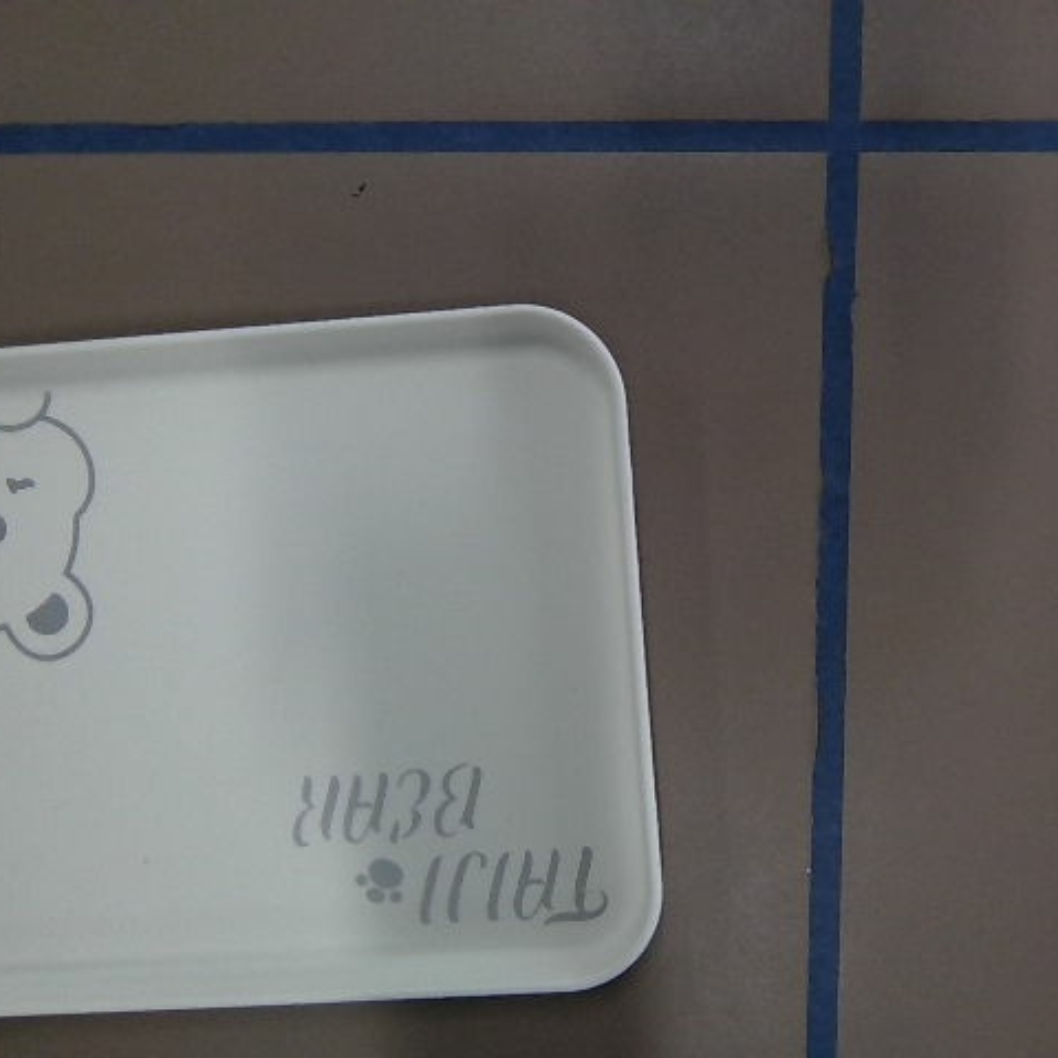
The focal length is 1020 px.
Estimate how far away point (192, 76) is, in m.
0.337
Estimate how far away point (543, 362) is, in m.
0.332
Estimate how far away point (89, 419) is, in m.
0.341
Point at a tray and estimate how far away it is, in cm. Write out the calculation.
Pixel: (309, 748)
Opposite edges: (286, 328), (317, 999)
Span in pixels = √((317 - 286)² + (999 - 328)²) = 672 px
Physical span ≈ 22.3 cm
Depth = focal length · physical span / span in pixels = 1020 · 22.3 / 672 = 33.8 cm
